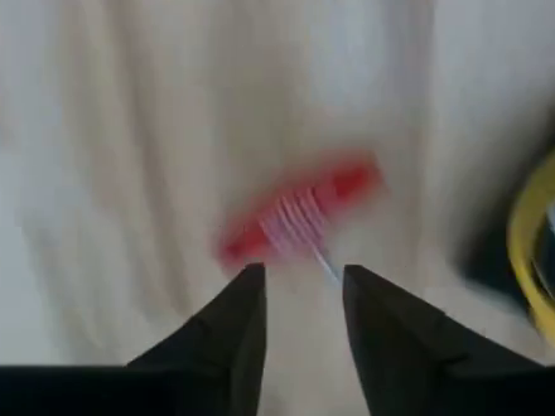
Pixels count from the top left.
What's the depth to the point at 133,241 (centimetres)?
approx. 17.9 cm
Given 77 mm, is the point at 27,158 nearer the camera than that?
no
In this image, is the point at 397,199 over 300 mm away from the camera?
no
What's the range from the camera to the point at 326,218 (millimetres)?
approx. 163 mm
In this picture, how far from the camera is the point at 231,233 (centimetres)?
approx. 17.6 cm
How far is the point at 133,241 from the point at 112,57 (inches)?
approx. 3.0 in
